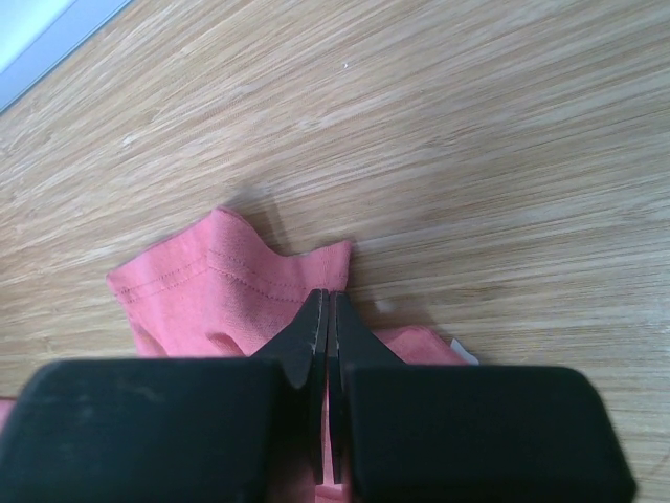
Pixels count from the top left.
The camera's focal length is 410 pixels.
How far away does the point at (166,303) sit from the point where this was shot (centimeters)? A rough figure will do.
21 cm.
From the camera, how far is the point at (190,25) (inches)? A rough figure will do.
7 in.
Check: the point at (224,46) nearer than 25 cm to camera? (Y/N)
Y.
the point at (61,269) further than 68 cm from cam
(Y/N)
N.
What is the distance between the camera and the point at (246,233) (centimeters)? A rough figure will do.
17 cm.
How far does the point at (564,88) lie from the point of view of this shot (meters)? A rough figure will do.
0.12 m.
